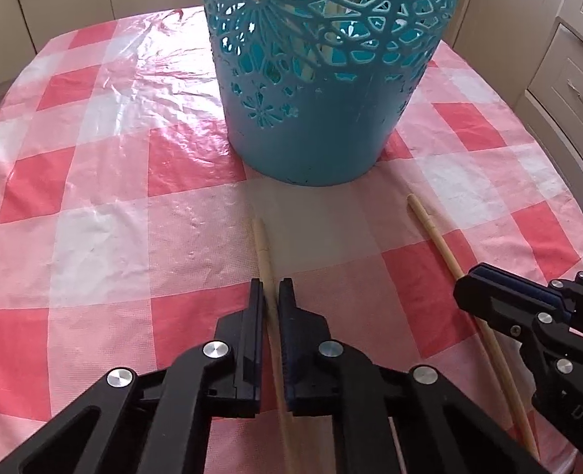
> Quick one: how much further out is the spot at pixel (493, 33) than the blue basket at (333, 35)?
approximately 52.0 cm
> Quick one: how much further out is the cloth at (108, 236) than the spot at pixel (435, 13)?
approximately 5.7 cm
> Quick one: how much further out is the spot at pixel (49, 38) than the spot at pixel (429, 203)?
approximately 53.7 cm
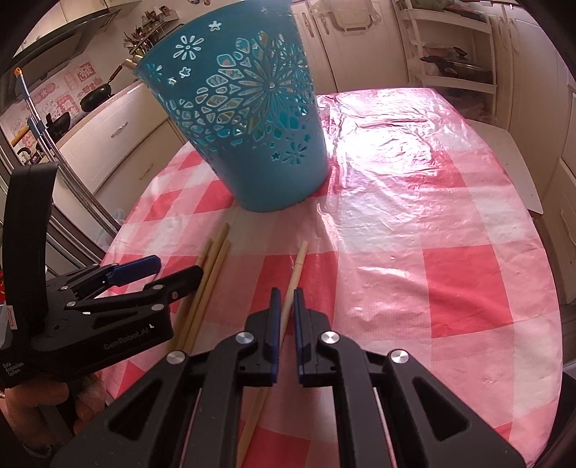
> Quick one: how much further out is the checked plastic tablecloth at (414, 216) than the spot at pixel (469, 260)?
approximately 3.5 cm
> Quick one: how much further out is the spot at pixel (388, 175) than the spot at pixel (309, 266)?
approximately 2.7 cm
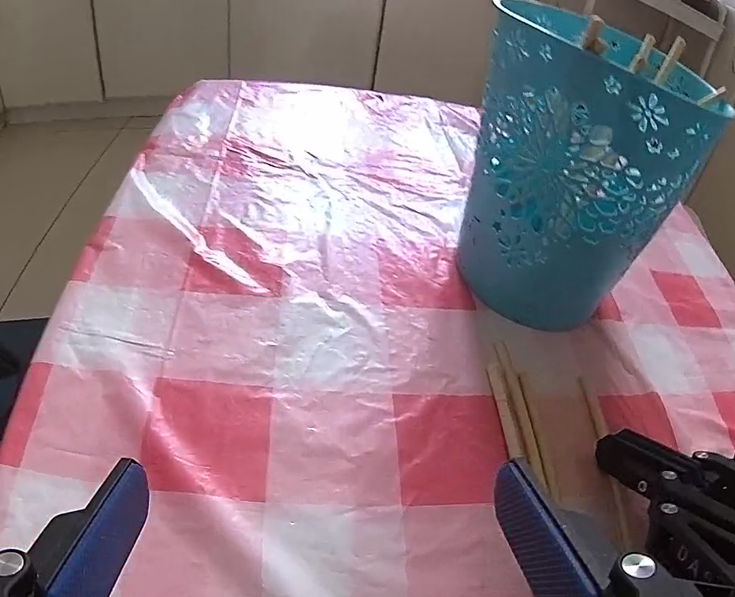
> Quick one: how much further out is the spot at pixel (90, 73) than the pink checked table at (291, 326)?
approximately 83.6 cm
